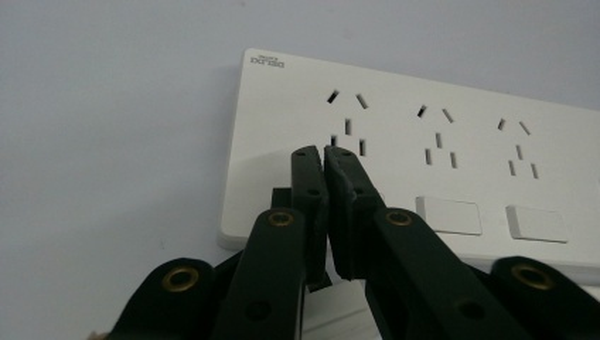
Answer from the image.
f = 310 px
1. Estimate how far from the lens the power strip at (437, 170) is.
The depth is 0.133 m.
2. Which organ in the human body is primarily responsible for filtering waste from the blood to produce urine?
The kidney
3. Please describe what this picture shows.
A black two-fingered gripper is positioned over a white power strip with several sockets and switches, which rests on a plain pale surface.
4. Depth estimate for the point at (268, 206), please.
Somewhere near 0.115 m.
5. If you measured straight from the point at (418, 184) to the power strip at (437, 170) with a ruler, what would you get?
Looks like 0.012 m.
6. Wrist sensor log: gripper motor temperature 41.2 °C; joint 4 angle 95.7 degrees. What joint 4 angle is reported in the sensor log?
The reported joint 4 angle is 95.7 degrees.
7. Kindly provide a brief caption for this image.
Robotic gripper above a white power strip
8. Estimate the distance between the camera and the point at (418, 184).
0.129 m from the camera.
